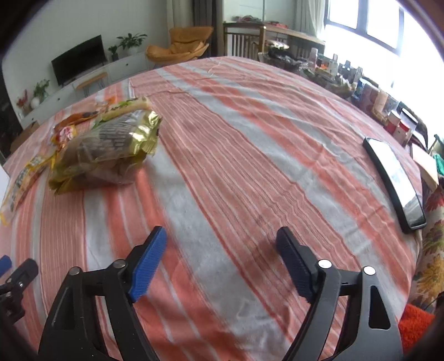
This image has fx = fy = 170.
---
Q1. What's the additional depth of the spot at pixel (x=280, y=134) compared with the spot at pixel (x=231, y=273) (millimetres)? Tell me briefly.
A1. Roughly 93 mm farther from the camera.

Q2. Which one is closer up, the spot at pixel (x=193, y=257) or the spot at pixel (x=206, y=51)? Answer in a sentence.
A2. That's the spot at pixel (x=193, y=257).

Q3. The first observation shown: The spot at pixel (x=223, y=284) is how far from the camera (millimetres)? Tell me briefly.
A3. Estimated at 100 mm.

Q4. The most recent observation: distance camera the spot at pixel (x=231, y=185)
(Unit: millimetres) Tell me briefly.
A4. Roughly 150 mm from the viewpoint.

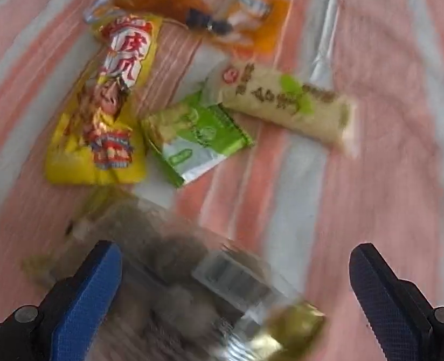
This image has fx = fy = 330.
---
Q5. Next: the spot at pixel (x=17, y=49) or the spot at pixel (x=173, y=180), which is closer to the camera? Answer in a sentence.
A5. Pretty sure it's the spot at pixel (x=173, y=180).

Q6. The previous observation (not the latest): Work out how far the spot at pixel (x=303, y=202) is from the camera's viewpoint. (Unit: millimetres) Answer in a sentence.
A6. It's 137 mm away.

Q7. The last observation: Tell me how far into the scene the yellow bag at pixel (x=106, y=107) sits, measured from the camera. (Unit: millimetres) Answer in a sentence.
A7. The depth is 195 mm.

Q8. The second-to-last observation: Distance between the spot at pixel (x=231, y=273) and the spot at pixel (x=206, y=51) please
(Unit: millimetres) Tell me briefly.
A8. About 2590 mm apart.

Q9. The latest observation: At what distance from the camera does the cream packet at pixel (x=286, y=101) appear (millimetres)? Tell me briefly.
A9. 194 mm from the camera.

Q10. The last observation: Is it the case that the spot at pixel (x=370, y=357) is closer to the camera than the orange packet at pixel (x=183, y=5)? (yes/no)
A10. yes

